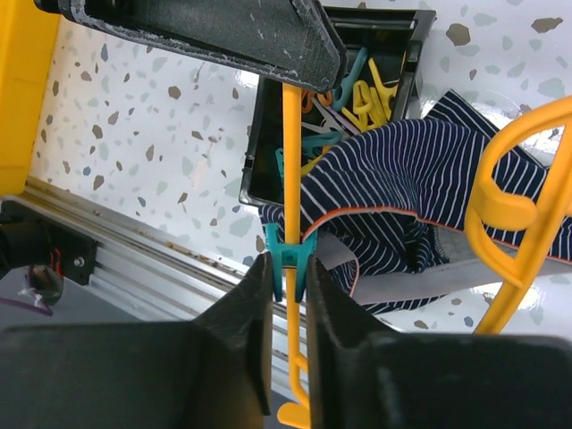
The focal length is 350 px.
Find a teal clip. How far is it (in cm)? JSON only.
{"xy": [356, 69], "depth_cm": 31.4}
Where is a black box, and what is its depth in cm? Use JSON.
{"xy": [390, 33], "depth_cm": 28.2}
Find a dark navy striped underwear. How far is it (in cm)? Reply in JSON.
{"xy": [391, 183], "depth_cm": 20.8}
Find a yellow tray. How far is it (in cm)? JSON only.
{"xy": [29, 30], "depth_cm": 43.5}
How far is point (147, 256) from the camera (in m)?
0.455
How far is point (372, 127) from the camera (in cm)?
31.5
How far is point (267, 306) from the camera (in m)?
0.119
